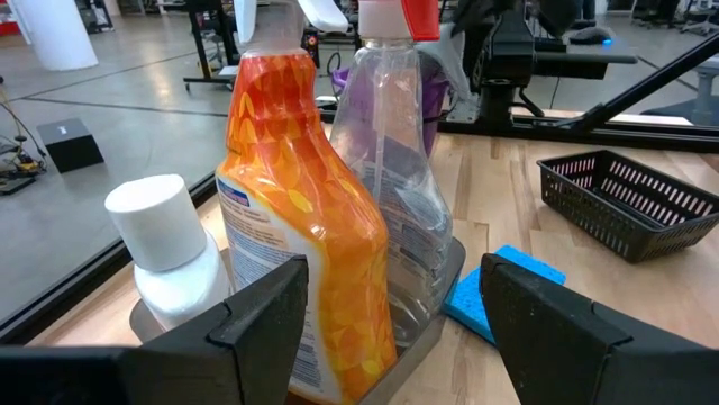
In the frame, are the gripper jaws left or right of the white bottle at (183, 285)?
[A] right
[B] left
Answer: A
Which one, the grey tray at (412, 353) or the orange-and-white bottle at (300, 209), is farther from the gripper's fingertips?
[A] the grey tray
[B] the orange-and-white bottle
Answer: A
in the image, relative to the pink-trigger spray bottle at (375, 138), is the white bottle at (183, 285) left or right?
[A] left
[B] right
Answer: A
